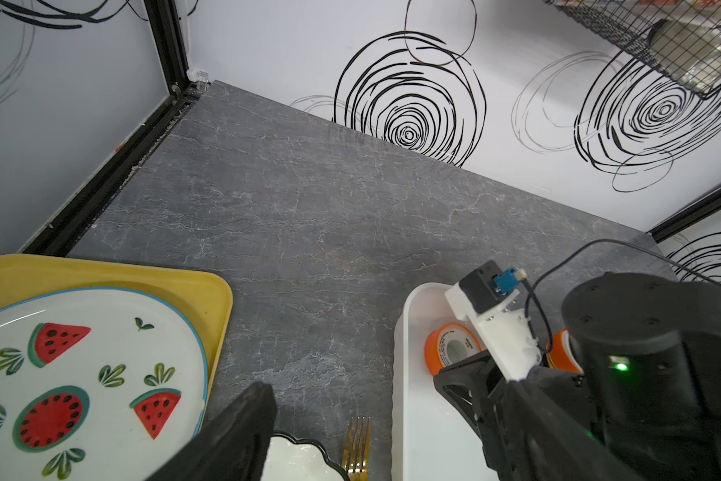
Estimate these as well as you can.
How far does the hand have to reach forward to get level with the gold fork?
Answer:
10.2 cm.
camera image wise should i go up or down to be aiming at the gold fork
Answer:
Down.
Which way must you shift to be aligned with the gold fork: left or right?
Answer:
Left.
